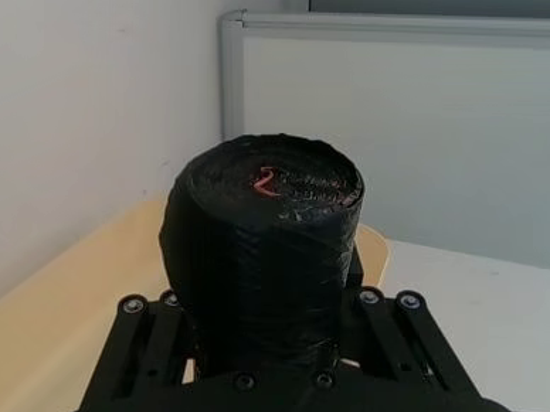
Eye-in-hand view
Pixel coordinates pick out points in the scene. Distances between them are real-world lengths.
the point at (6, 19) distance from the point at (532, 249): 69 centimetres
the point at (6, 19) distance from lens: 40 centimetres
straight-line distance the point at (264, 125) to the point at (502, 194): 34 centimetres
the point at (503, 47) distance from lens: 68 centimetres
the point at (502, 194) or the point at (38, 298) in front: The point at (38, 298)
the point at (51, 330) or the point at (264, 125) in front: The point at (51, 330)
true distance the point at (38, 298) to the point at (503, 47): 59 centimetres
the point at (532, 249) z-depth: 77 centimetres
